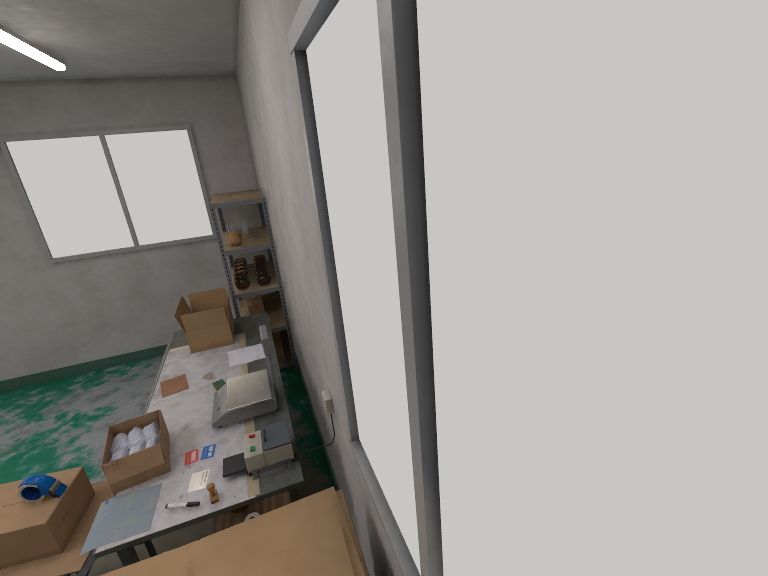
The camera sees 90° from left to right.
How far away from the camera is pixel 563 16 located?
21.9 cm

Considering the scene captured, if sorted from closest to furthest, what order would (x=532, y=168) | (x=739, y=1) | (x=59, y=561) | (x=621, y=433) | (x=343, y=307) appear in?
(x=739, y=1)
(x=621, y=433)
(x=532, y=168)
(x=343, y=307)
(x=59, y=561)

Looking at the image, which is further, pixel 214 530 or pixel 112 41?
pixel 112 41

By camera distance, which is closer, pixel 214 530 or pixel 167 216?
pixel 214 530

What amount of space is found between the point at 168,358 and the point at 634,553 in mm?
3053

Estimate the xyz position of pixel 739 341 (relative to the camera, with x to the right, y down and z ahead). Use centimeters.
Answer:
(15.8, 2.4, 16.9)

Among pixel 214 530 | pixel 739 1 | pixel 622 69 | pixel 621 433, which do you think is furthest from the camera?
pixel 214 530

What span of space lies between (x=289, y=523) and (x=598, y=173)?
4.548ft

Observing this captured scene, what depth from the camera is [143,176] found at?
3.773 meters

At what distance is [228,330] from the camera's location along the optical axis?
283.2cm

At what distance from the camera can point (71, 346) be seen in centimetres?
400.5

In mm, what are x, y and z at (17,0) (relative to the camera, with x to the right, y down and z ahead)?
(-1713, -1344, 1783)

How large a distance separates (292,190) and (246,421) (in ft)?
4.108

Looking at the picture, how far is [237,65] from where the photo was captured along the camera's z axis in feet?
11.086

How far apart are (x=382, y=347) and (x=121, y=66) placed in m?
3.723

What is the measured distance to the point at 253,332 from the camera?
3036 mm

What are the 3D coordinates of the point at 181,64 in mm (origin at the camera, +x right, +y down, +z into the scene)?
(-1706, -1883, 3215)

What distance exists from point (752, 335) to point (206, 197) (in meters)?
4.442

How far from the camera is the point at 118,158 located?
3659mm

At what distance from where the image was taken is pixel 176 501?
158.1cm

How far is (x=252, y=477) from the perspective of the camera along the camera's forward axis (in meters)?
1.665

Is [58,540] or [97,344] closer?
[58,540]

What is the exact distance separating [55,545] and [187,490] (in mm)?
520
